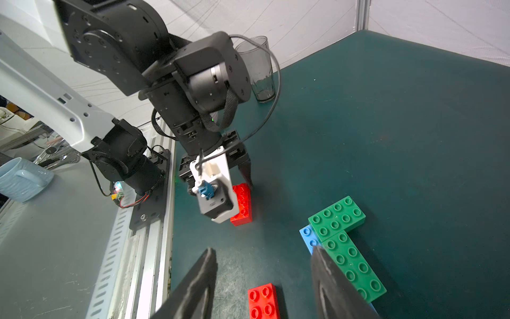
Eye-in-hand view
Left or right of the gripper: the blue brick seen at (307, 233)?
a) left
b) right
Answer: b) right
50 millimetres forward along the gripper axis — would that still leave it short of the blue brick seen at (307, 233)?
a) Yes
b) No
Answer: a) Yes
